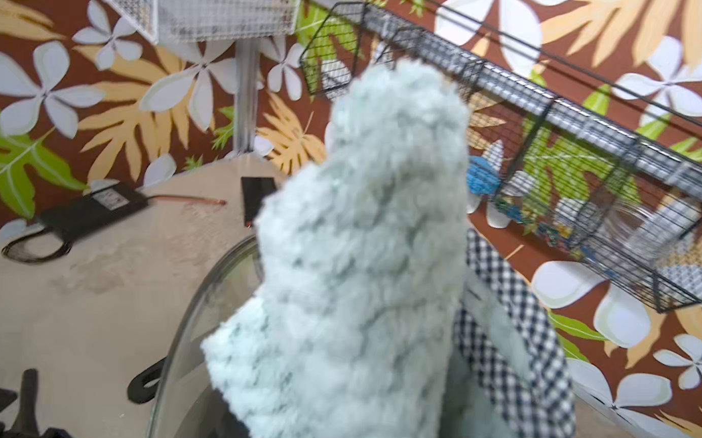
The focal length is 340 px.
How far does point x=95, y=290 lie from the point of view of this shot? Roughly 21.3 inches.
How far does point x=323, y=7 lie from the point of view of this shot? Roughly 25.4 inches.
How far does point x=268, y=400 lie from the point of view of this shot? Roughly 3.5 inches.
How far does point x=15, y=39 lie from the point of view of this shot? Roughly 19.7 inches.
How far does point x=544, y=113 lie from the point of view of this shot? Roughly 17.9 inches.
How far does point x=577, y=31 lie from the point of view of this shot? Roughly 16.8 inches.
